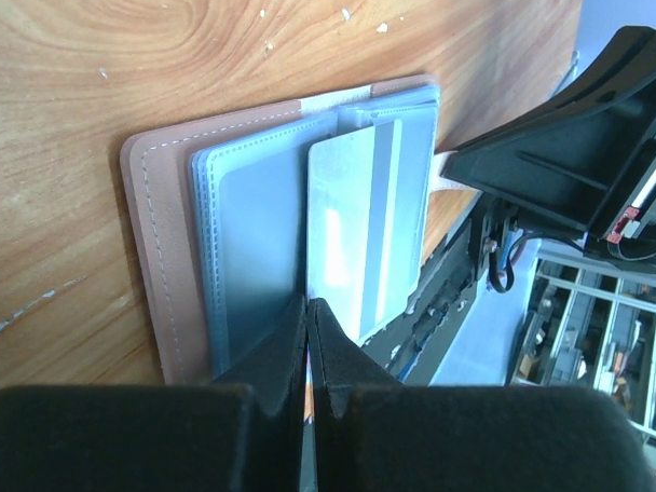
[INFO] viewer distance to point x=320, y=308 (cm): 13.2
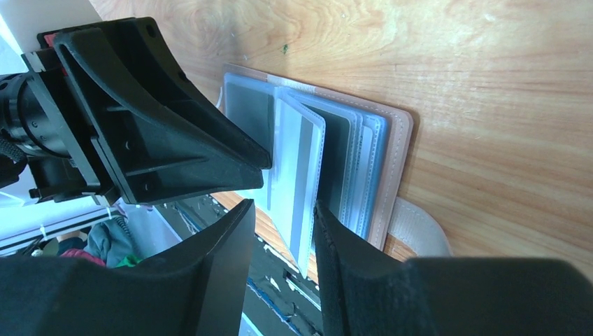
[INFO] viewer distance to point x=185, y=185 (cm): 19.1
